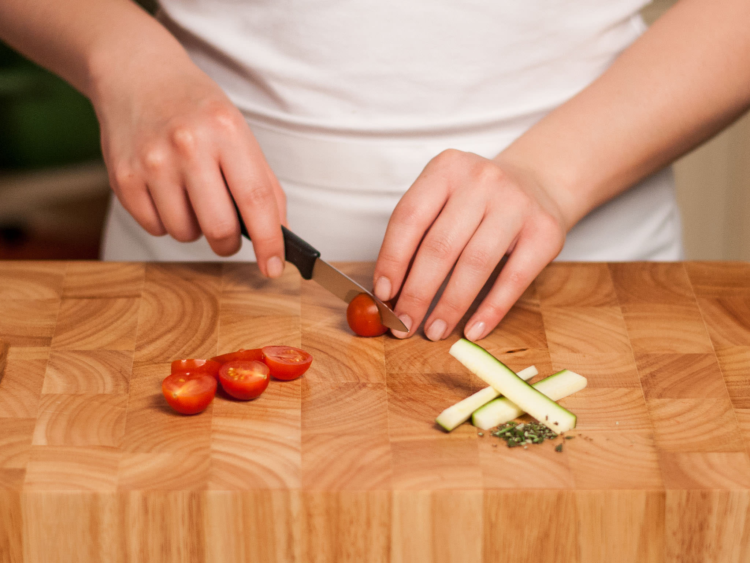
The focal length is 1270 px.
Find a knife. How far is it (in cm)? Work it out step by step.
Position in the image: (325, 273)
Endpoints: (232, 199), (408, 330)
Size in the image = √((408 - 232)² + (330 - 199)²) = 219 px
Real size ≈ 14.2 cm
Depth = focal length · real size / size in the image = 1270 · 14.2 / 219 = 82.3 cm
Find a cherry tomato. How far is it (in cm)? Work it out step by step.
Position in the image: (189, 392)
Endpoints: (162, 392), (215, 391)
Size in the image = √((215 - 162)² + (392 - 391)²) = 53 px
Real size ≈ 3.1 cm
Depth = focal length · real size / size in the image = 1270 · 3.1 / 53 = 74.3 cm
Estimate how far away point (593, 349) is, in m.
0.802
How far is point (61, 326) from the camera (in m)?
0.813
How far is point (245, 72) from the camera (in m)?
0.931
